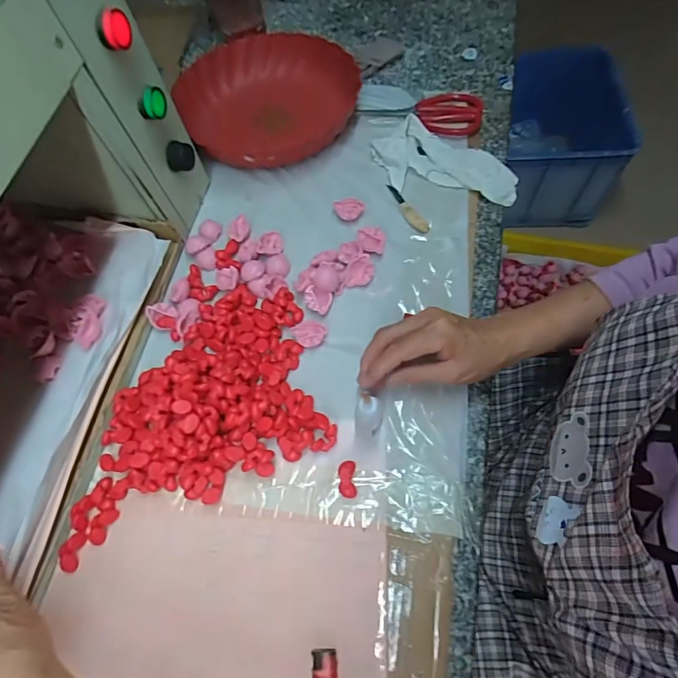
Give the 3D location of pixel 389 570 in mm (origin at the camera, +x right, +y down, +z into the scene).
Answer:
(43, 194, 363)

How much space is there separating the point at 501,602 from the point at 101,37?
2.064 ft

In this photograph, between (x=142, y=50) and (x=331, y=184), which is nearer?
(x=142, y=50)

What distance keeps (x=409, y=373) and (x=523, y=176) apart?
1.057 metres

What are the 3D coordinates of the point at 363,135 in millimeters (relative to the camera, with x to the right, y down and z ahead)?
(33, -271, 577)

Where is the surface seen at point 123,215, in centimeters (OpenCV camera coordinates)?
(-24.2, -13.9, 48.5)

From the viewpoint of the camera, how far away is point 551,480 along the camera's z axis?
0.317 meters

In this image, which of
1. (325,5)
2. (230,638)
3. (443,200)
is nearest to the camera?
(230,638)

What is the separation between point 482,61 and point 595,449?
617 millimetres

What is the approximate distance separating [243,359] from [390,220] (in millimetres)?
237

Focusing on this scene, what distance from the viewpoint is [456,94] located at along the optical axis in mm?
618

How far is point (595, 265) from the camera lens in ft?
4.366

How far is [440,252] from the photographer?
48.6cm

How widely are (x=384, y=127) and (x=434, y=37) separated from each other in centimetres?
24.0

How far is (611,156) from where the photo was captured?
121.0 cm

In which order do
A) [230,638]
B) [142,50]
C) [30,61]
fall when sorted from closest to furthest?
[30,61]
[230,638]
[142,50]

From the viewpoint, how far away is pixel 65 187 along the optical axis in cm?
46.3

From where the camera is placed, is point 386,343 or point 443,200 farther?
point 443,200

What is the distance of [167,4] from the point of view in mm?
773

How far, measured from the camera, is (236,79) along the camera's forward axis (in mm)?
647

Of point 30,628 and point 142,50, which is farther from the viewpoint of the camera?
point 142,50

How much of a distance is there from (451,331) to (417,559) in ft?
0.638

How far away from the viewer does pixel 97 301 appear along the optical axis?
0.468 m
